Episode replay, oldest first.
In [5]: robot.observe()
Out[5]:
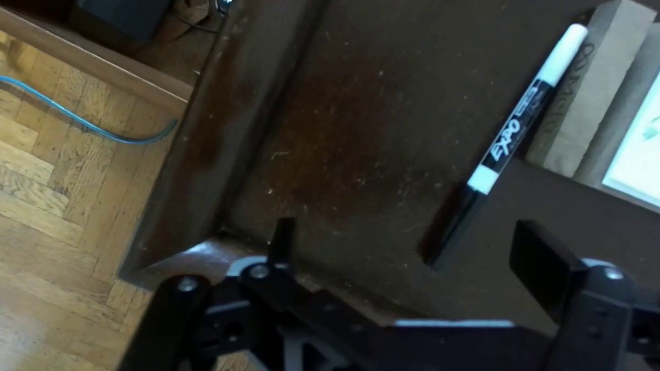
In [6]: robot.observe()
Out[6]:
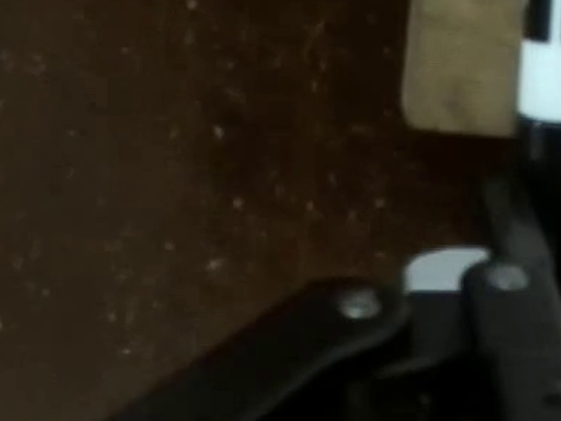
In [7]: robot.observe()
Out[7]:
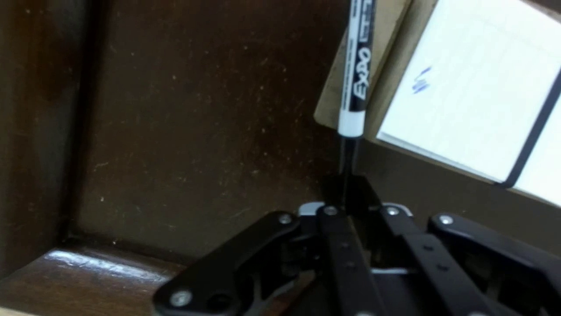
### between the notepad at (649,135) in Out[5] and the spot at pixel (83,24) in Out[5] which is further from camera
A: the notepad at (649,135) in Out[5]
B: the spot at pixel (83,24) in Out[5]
B

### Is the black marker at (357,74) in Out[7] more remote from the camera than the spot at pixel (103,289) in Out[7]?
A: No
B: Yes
A

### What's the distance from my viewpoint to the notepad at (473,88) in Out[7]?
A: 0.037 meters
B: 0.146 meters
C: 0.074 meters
B

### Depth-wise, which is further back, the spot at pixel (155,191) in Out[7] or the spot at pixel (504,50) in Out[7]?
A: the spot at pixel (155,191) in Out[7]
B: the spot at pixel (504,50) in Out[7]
A

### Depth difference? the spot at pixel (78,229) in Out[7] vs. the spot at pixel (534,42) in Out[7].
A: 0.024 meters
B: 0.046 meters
B

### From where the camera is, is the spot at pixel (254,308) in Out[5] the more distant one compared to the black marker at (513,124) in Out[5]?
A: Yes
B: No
B

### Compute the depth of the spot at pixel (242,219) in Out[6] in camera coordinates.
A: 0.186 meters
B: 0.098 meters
A

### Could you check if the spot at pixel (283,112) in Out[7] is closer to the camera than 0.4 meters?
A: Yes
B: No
A

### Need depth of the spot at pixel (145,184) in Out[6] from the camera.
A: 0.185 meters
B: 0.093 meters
A

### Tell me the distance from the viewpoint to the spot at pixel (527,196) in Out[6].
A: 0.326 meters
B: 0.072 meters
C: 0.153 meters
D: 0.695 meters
C

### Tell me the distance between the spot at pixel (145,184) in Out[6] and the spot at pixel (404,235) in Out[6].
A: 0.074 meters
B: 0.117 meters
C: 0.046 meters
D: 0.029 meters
C

